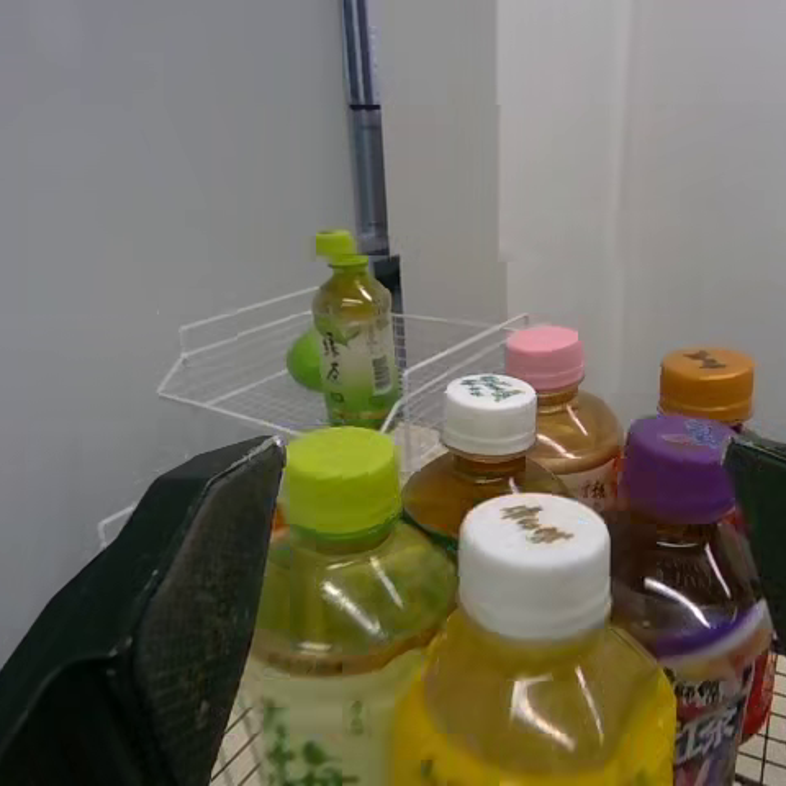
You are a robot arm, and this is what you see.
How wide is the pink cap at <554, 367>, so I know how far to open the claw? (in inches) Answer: 1.4
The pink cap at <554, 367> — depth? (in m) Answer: 0.282
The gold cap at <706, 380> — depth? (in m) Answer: 0.216
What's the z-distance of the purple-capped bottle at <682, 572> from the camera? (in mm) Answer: 189
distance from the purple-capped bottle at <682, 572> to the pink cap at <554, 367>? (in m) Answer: 0.115
